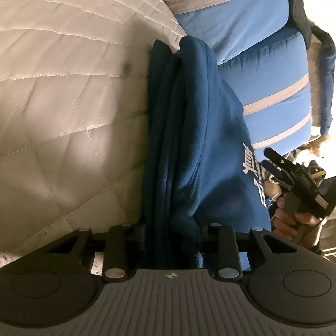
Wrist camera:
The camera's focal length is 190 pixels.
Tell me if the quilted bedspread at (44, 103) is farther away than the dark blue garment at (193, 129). no
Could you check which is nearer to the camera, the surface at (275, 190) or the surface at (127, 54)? Looks like the surface at (127, 54).
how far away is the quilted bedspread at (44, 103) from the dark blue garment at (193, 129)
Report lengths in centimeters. About 11 centimetres.
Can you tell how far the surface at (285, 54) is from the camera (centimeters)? Close to 40 centimetres.
